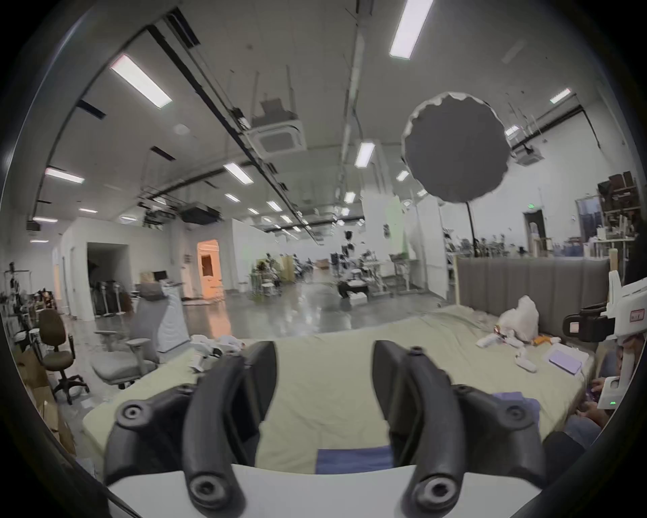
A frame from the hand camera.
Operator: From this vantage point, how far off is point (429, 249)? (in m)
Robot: Along the camera's viewing axis, point (429, 249) is 3.19 m out.
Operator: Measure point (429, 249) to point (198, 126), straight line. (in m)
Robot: Straight-line distance, point (429, 249) to point (198, 126): 6.74 m.
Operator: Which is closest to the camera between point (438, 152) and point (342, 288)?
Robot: Of point (438, 152) and point (342, 288), the lower depth value goes to point (438, 152).
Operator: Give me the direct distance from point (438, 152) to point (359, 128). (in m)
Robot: The segment joining point (438, 152) and point (359, 128) has a length of 5.78 m.
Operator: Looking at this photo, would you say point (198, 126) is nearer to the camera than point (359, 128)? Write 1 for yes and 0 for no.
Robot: 1
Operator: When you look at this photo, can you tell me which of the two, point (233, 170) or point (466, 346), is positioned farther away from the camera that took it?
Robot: Between point (233, 170) and point (466, 346), the one lying at greater depth is point (233, 170).
